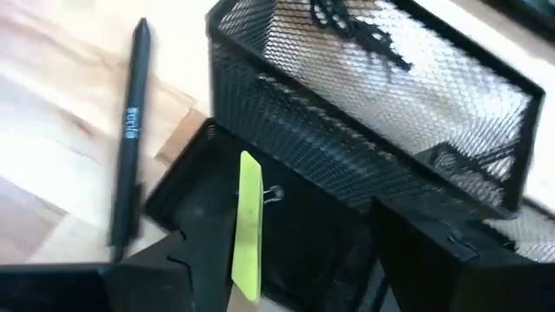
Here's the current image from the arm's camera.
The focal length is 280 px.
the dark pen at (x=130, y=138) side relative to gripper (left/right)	Left.
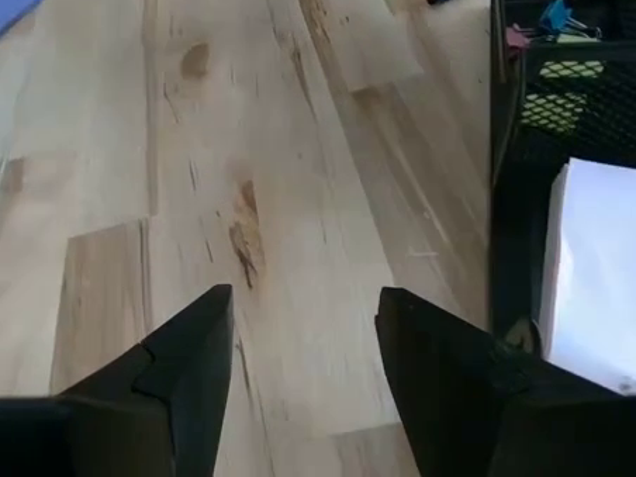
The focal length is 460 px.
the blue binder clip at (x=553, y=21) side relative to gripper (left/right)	Right.
